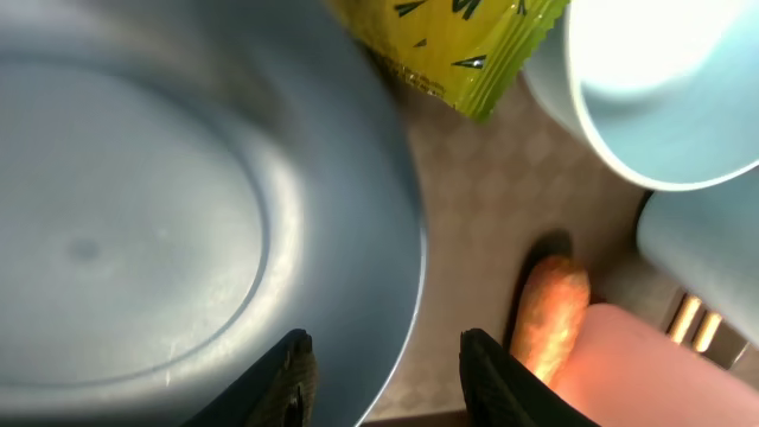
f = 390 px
1. If the end effector should aim straight at the dark bowl near (155, 214), what in-plane move is needed (centimetres)? A rough figure will do.
left by 8cm, then up by 1cm
2. How much approach distance remains between the fingertips and the dark bowl near (155, 214) (centimetres)? A rough figure will do.
5cm
